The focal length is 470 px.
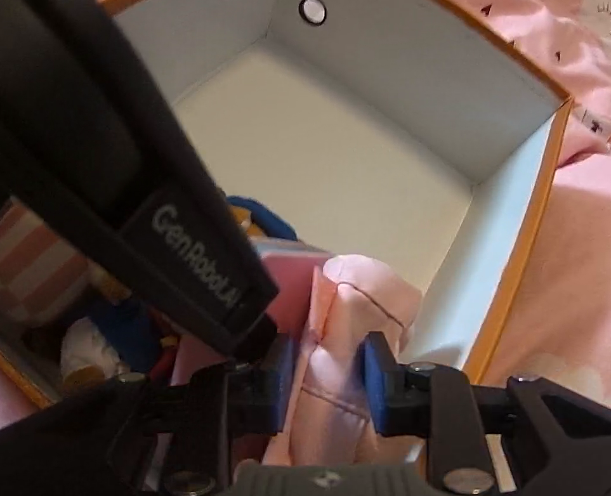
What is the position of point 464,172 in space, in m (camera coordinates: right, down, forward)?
(0.120, -0.057, 0.346)

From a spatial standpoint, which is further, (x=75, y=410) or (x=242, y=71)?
(x=242, y=71)

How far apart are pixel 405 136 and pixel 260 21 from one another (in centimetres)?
14.1

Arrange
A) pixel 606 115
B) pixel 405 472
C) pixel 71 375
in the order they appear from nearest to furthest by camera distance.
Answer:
pixel 405 472 < pixel 71 375 < pixel 606 115

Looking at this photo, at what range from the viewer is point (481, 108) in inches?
11.72

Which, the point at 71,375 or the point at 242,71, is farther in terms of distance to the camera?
the point at 242,71

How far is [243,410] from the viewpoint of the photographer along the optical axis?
0.308 feet

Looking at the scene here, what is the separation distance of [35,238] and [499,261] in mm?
199

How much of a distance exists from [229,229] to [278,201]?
225mm

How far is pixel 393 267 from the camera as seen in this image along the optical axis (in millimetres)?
296

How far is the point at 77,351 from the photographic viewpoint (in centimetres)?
18.2

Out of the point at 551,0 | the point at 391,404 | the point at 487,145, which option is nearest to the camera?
the point at 391,404

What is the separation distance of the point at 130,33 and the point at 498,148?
25.0 cm

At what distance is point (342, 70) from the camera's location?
341mm

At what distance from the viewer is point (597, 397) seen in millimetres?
189

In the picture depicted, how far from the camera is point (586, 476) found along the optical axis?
0.052m

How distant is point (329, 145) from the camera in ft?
1.064

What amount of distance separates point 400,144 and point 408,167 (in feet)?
0.065

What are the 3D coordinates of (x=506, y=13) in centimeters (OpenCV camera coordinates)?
(21.2, -24.9, 43.0)

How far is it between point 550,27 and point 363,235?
0.344 m

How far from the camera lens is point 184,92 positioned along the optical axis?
30.5 cm

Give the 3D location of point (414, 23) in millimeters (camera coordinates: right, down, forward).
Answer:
(70, -146, 279)

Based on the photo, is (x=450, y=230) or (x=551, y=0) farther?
(x=551, y=0)
